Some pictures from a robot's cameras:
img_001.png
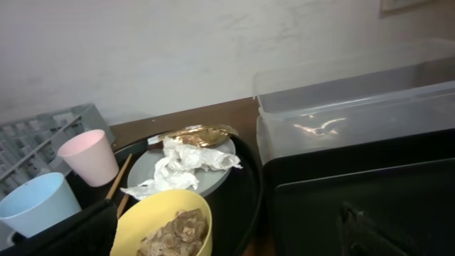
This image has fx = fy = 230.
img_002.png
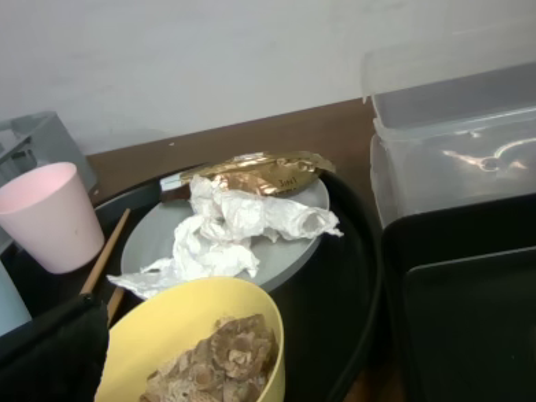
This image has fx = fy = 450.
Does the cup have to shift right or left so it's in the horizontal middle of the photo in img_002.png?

right

